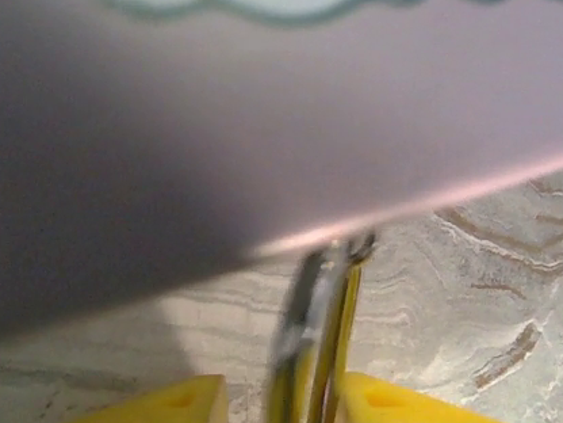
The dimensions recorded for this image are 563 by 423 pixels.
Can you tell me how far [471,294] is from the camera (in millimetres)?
126

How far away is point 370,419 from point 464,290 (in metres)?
0.061

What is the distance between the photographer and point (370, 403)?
7.9cm

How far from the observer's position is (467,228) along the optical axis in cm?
12.7

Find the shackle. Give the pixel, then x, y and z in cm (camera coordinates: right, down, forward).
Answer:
(332, 339), at (1.0, 2.6, 10.7)

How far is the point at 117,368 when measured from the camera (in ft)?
0.293

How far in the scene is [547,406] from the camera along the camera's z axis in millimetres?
134

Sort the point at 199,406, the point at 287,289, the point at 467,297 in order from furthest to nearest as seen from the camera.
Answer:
the point at 467,297 → the point at 287,289 → the point at 199,406

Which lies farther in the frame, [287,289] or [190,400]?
[287,289]

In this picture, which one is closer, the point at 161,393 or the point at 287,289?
the point at 161,393

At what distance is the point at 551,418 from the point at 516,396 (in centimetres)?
1.4

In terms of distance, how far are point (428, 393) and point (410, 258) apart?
1.18 inches

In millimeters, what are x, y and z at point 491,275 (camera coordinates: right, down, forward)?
(51, 15, 129)

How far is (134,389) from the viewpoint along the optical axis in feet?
0.297

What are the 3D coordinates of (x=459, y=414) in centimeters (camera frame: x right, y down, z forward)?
(2.5, 2.8, 7.5)

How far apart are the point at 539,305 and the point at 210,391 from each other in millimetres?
93

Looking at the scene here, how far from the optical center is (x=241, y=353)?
0.326 feet

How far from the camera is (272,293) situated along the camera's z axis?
0.339 ft
